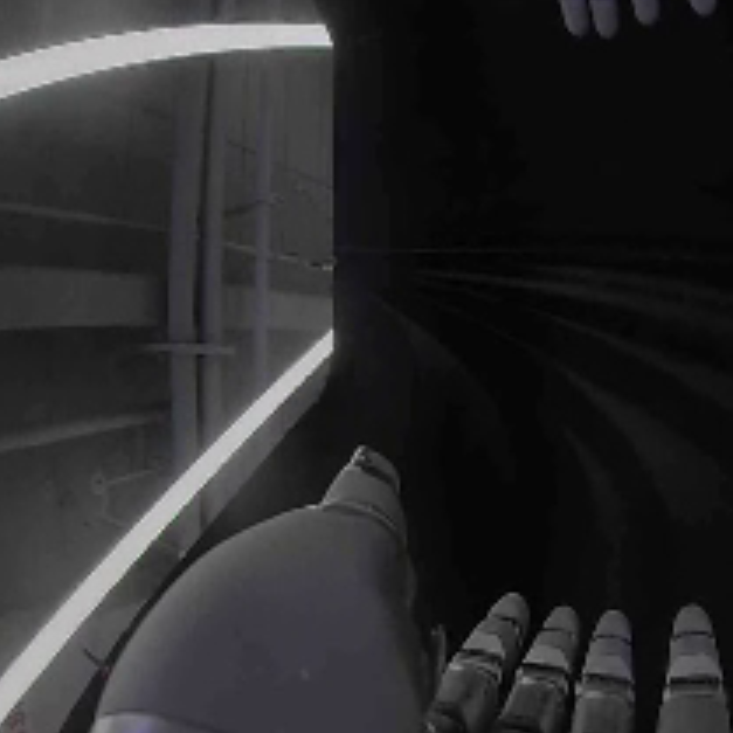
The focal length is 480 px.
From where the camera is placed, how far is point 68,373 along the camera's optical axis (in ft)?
6.14

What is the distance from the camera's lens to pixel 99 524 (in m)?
1.98

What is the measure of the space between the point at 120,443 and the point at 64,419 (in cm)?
30.3

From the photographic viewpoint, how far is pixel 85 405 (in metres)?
1.95

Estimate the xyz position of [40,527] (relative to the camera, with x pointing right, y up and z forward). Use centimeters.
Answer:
(-141.1, -50.4, 174.8)

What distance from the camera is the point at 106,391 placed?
203.5cm

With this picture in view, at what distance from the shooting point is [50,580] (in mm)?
1772

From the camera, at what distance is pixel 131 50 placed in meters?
1.35

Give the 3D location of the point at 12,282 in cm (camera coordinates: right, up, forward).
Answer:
(-140.6, 31.5, 163.6)

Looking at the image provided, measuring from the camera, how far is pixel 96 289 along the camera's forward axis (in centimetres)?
197.2

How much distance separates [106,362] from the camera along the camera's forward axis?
2.03 metres

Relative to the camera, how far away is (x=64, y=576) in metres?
1.83

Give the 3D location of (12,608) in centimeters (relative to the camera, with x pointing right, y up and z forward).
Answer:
(-152.2, -75.7, 161.2)
